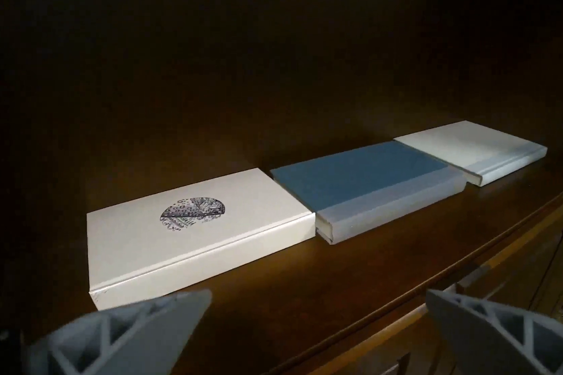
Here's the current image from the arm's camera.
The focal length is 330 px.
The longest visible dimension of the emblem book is 233mm.
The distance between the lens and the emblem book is 346mm.
